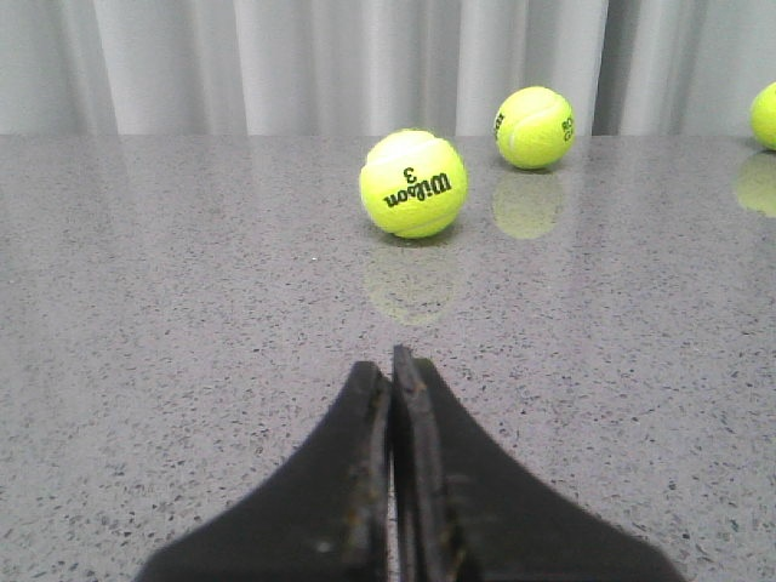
1. Tell me the distance from the camera to the ball @ (x=414, y=182).
13.7 in
2. Is the ball @ (x=414, y=182) more than 1.1 in in width? (yes/no)
Yes
